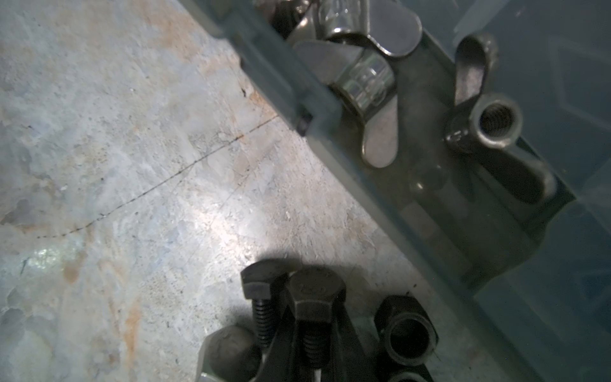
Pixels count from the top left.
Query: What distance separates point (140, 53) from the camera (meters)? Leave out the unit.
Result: 0.10
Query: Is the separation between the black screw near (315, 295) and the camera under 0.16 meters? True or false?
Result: True
